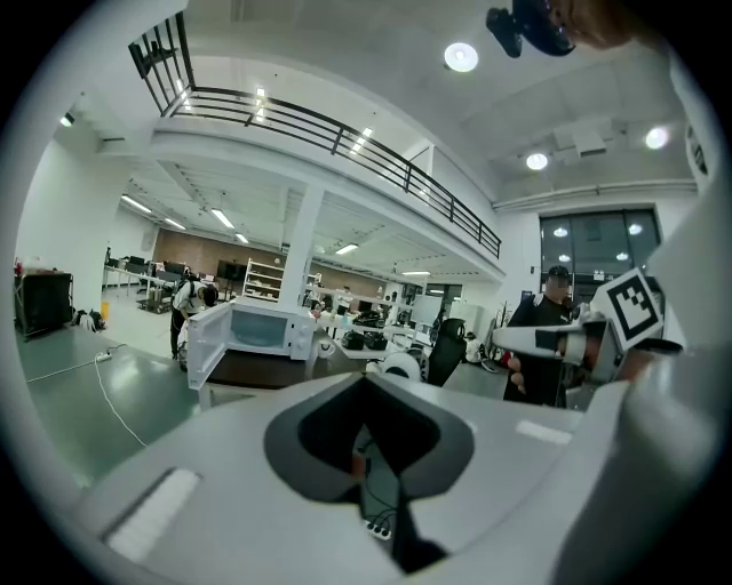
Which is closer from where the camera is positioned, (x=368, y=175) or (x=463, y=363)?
(x=368, y=175)

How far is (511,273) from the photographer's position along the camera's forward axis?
13.218 ft

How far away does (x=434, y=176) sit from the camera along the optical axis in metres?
3.103

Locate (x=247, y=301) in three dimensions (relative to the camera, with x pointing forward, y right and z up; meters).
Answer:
(0.825, -0.617, -0.052)

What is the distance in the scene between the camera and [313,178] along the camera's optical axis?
69.30 inches

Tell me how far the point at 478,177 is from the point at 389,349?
4.789 m

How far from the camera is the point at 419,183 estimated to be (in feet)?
9.159

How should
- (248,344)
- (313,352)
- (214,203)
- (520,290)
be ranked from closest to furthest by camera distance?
(248,344)
(313,352)
(214,203)
(520,290)

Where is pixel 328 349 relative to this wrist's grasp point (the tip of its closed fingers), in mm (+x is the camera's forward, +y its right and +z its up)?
(845, -205, -279)

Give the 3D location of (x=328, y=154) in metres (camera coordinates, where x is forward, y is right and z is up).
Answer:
(1.709, -0.404, 1.615)

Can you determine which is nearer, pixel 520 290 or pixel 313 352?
pixel 313 352

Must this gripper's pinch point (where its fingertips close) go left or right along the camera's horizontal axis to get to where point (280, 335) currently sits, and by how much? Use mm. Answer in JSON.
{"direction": "left", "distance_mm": 461}

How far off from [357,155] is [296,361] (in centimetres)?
289.8

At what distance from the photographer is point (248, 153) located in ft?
4.576

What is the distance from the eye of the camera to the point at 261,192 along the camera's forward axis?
96.40 inches

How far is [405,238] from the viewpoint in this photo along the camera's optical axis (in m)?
3.501

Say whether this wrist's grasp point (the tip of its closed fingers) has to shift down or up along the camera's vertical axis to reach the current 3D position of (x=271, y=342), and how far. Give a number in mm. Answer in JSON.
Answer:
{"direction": "down", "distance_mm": 227}

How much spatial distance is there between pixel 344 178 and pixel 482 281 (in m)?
5.002

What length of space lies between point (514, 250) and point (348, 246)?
186.95 inches

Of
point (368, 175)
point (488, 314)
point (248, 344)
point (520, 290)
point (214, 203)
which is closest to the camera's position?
point (248, 344)

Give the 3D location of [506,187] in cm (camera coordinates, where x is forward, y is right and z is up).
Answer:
(401.2, 446.8, 324.6)

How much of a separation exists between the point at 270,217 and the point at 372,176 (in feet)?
9.105

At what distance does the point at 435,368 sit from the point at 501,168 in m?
5.735

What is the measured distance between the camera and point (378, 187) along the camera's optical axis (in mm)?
2042

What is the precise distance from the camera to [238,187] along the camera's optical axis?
2.309 metres

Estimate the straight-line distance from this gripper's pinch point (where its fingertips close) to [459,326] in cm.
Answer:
125.6

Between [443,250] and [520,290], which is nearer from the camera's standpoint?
[443,250]
